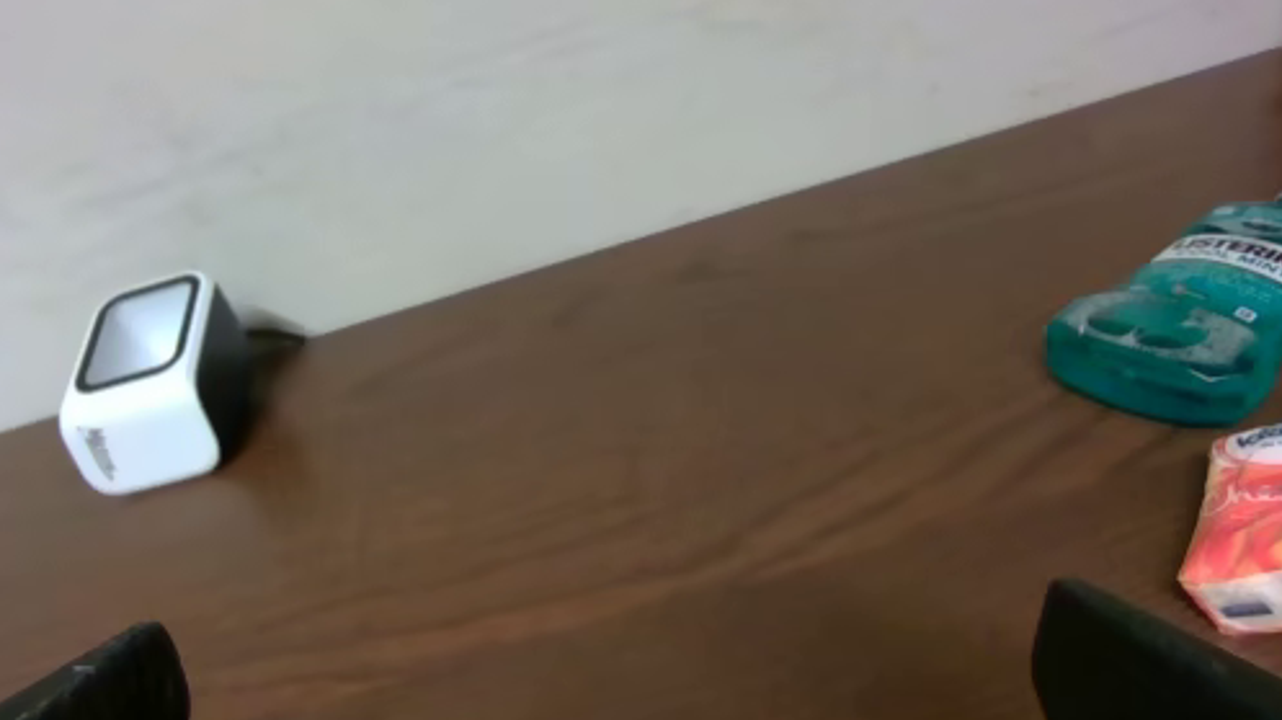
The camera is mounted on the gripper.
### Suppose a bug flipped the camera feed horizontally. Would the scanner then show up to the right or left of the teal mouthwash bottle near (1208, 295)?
right

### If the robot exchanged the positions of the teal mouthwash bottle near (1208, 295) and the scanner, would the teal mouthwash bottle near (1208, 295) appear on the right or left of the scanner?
left

